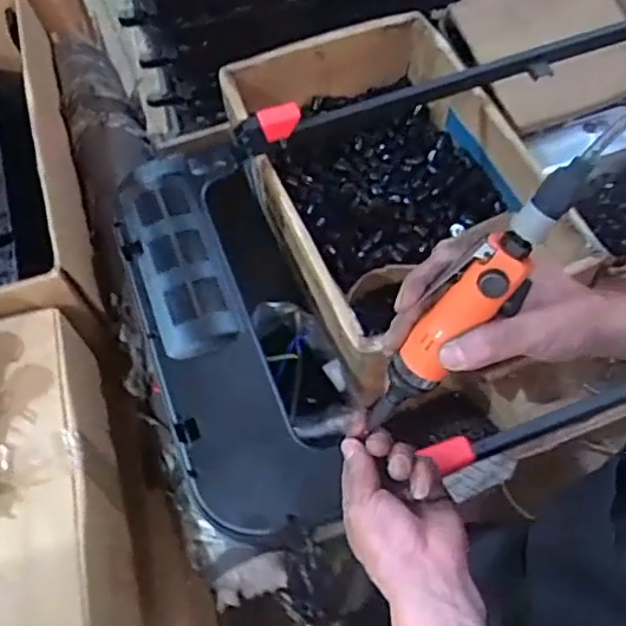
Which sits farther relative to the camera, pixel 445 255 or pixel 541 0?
pixel 541 0

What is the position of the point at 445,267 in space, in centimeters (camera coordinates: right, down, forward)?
(9.3, -3.2, 46.2)

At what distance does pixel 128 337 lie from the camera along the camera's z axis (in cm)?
76.2

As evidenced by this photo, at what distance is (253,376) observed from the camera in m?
0.702

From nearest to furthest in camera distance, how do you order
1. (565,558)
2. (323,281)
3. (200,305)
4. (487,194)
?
1. (565,558)
2. (200,305)
3. (323,281)
4. (487,194)

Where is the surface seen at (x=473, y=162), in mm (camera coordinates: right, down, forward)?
(245, -230, 1013)

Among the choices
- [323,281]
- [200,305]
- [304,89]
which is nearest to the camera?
[200,305]

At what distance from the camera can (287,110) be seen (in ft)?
2.738

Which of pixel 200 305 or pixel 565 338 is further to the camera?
pixel 200 305

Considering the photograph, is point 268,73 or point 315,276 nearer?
point 315,276

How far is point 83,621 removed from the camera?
566mm

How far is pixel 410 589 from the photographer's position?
0.476 meters

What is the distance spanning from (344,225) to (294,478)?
0.470m

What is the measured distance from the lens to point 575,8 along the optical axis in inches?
44.09

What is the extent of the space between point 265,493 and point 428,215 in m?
0.535

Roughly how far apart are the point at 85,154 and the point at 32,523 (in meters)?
0.531

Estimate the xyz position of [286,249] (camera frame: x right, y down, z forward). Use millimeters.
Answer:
(-37, -88, 925)

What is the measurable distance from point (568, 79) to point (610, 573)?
0.796 metres

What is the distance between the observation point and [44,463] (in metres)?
0.643

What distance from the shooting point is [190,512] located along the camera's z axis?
26.74 inches

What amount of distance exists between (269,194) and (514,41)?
554mm

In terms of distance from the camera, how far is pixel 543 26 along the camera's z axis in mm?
1127

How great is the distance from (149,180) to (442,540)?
1.811 ft
